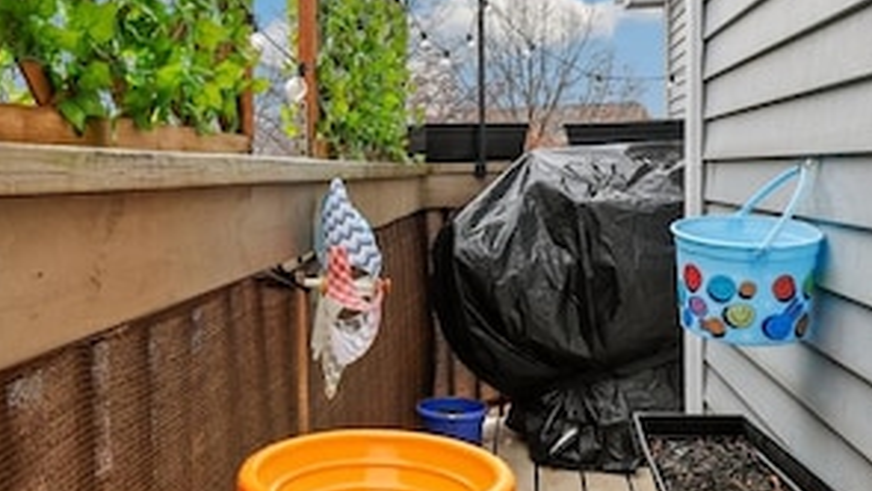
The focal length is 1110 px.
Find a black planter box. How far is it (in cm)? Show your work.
Pixel: (465, 143)
Endpoints: (406, 143), (524, 137)
Size in the image = √((524 - 406)² + (143 - 137)²) = 118 px
Real size ≈ 46.4 cm
Distance from the camera = focal length × real size / size in the image = 1110 × 46.4 / 118 = 436.5 cm
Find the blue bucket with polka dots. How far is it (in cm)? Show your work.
Pixel: (749, 270)
Endpoints: (707, 335), (805, 167)
Size in the image = √((805 - 707)² + (335 - 167)²) = 194 px
Real size ≈ 31.8 cm
Distance from the camera = focal length × real size / size in the image = 1110 × 31.8 / 194 = 181.9 cm
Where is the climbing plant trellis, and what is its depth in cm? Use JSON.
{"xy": [347, 31], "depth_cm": 297.0}
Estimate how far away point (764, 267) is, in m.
1.799
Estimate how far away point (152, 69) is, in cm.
156.0
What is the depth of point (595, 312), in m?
3.172
